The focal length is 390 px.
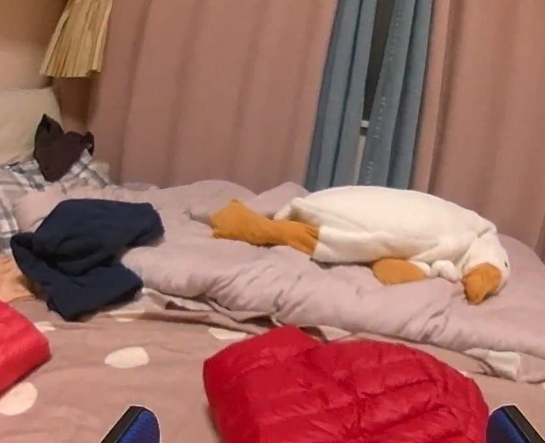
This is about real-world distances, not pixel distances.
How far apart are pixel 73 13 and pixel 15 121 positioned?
1.949ft

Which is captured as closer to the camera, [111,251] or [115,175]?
[111,251]

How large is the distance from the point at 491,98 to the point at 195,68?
109.7 cm

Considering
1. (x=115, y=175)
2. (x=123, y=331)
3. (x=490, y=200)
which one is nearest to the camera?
(x=123, y=331)

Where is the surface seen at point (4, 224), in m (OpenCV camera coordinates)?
(-0.688, -0.031, 0.834)

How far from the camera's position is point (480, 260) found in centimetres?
80.2

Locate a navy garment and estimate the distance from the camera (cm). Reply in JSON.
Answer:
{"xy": [87, 255], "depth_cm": 69.8}

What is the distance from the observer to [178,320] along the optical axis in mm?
635

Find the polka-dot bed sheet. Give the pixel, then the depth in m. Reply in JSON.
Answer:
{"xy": [151, 382], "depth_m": 0.470}

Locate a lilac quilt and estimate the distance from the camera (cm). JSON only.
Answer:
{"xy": [303, 287], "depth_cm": 65.8}

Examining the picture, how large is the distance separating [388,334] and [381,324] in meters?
0.022

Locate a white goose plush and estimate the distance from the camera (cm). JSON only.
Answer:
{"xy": [391, 236], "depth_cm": 79.2}

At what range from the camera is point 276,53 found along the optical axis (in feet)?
4.477

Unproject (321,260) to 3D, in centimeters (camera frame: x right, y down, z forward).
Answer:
(10.3, 8.1, 81.2)

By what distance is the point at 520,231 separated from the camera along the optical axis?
1256mm

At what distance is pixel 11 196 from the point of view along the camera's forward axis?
35.46 inches

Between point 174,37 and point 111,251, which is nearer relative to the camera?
point 111,251

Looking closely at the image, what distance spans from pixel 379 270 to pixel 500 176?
0.797m

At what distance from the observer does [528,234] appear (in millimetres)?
1250

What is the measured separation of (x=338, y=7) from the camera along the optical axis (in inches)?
50.52

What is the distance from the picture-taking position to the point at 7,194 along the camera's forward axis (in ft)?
2.936
